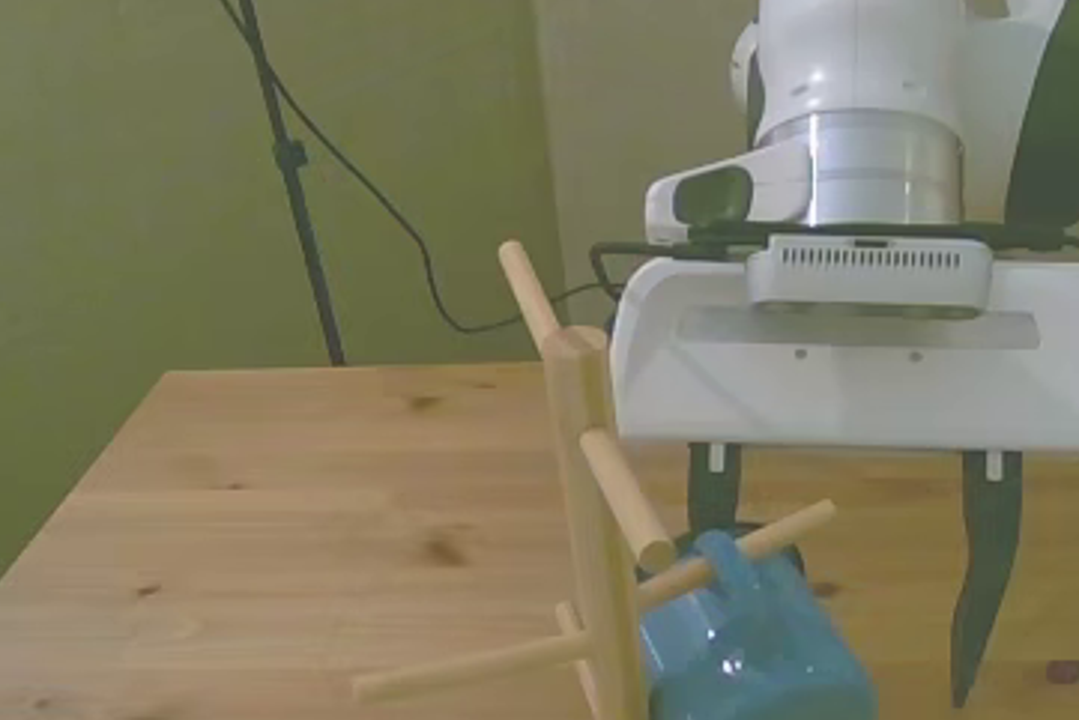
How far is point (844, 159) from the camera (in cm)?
45.3
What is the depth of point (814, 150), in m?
0.458
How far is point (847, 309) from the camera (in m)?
0.472
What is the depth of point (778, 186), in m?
0.459
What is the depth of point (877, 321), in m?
0.471
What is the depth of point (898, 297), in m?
0.472
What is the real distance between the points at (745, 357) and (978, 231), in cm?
11.2
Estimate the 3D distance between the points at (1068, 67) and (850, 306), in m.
0.165
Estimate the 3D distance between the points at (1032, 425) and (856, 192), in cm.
11.3
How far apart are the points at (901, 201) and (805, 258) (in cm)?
4.5
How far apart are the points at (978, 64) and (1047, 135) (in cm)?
4.6
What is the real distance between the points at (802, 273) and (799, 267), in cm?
0.4
